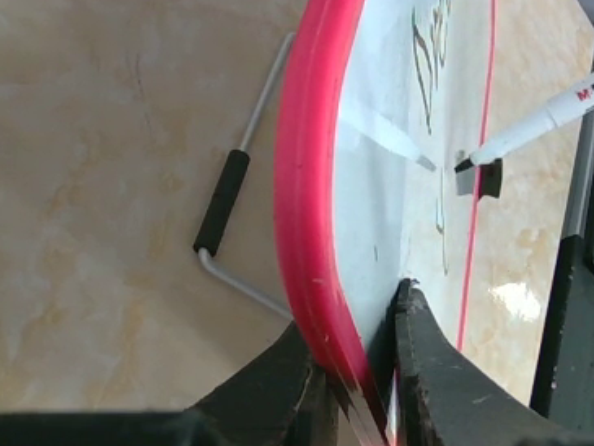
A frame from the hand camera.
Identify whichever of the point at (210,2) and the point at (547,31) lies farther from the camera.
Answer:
point at (547,31)
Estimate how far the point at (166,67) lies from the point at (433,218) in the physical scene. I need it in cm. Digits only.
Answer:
15.4
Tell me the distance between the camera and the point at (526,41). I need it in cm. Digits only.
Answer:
54.8
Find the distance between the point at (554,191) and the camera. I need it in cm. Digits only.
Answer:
50.8
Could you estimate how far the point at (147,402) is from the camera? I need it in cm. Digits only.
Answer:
23.8
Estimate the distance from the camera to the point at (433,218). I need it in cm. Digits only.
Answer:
18.2
